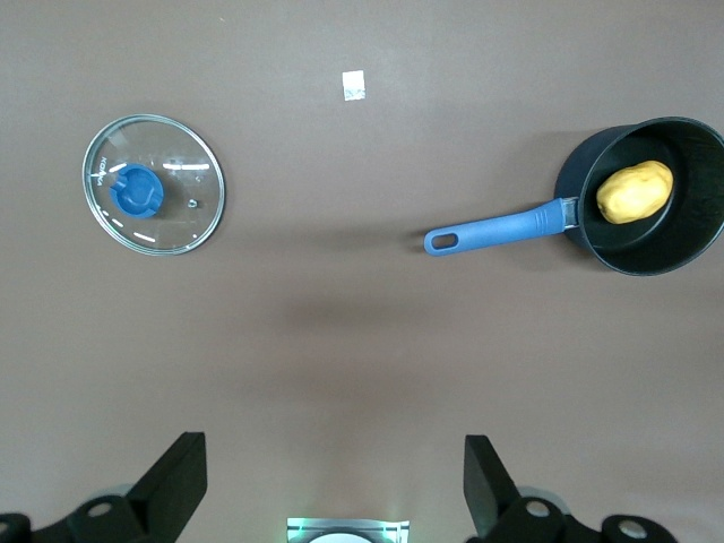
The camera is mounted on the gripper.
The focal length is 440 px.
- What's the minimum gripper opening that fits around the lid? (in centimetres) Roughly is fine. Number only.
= 17
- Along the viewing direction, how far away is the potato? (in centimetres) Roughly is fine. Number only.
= 49
